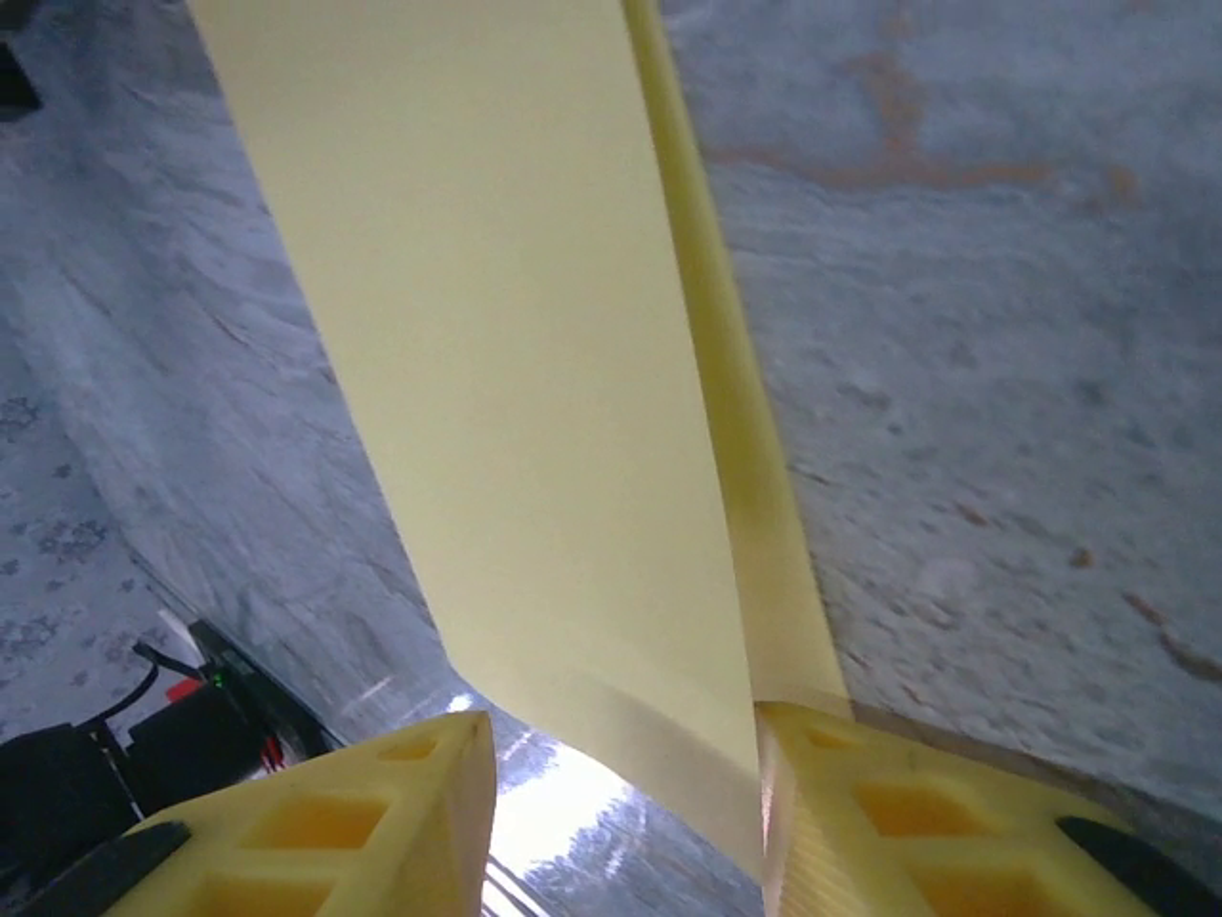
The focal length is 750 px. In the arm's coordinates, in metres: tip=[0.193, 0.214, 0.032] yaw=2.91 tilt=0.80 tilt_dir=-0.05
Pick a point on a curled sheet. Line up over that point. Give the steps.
Curled sheet: at (478, 167)
Where the gripper would land: (723, 652)
Offset right in the image ≈ -0.043 m
Offset up in the image ≈ 0.060 m
Image right, in the arm's axes = (cos(yaw), sin(yaw)) = (cos(2.91), sin(2.91)) = (-0.973, 0.230)
Image up, in the arm's axes = (-sin(yaw), cos(yaw)) = (-0.230, -0.973)
Move = offset right · image right + offset up · image up = -0.043 · (-0.973, 0.230) + 0.060 · (-0.230, -0.973) = (0.028, -0.068) m
New position = tip + move = (0.193, 0.214) + (0.028, -0.068) = (0.221, 0.146) m
Distance to move = √(0.028² + (-0.068)²) = 0.074 m
Lined up already (within 0.02 m)? 0.074 ≥ 0.02, so no
